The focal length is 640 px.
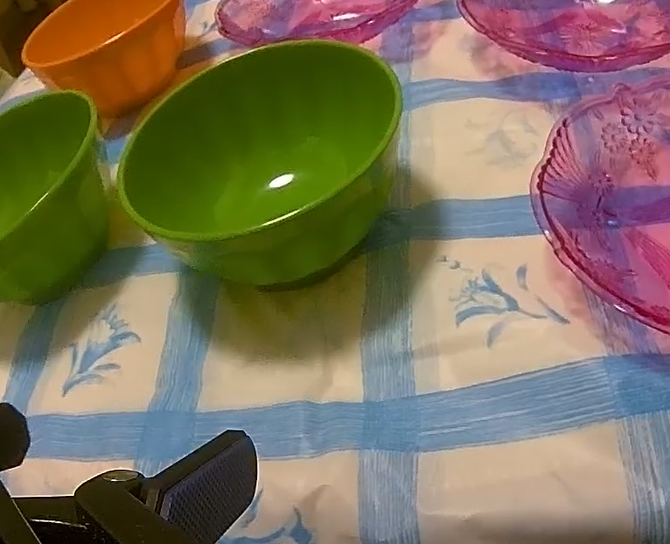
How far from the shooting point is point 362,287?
335 mm

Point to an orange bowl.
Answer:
(108, 34)

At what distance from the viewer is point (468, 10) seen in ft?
1.366

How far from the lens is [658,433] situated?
0.775 ft

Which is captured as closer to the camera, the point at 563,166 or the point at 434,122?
the point at 563,166

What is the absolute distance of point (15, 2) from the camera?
2025 millimetres

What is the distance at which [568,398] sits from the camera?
0.260 meters

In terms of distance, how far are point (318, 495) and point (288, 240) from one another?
0.110m

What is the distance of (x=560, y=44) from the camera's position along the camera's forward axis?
433 mm

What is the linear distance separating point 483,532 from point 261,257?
15.2cm

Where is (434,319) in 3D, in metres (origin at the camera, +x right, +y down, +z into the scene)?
(0.047, 0.023, 0.309)

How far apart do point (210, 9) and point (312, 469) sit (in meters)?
0.492

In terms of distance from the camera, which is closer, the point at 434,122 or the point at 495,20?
the point at 434,122

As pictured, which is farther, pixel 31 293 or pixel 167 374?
pixel 31 293

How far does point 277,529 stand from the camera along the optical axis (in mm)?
267

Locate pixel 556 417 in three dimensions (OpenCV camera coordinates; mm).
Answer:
(91, 61, 257)

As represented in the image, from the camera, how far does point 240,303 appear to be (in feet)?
1.153

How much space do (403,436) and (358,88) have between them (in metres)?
0.186
